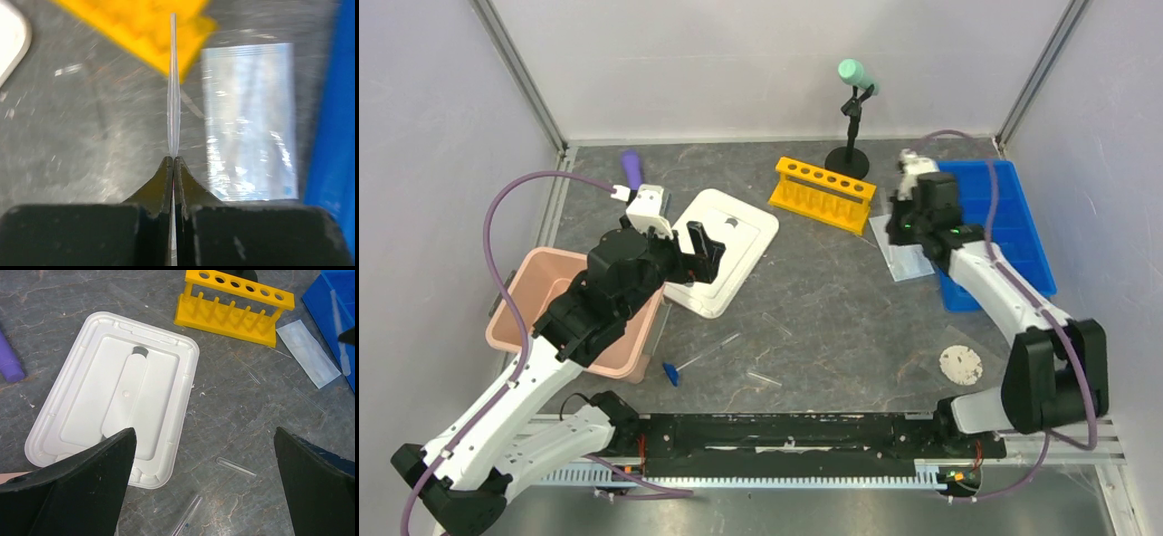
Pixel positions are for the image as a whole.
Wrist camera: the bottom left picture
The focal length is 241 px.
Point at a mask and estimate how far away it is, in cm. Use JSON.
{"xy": [307, 353], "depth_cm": 57.5}
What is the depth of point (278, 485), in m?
0.44
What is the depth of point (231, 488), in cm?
41.6
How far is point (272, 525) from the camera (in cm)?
41.1
